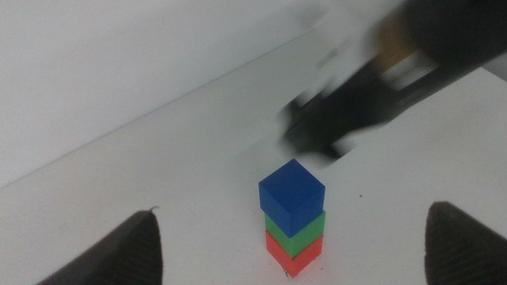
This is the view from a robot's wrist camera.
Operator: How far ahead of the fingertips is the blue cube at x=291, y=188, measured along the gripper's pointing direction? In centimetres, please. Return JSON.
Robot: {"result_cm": 29.3}
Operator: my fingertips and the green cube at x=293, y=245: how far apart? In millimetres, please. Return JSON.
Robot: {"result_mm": 373}
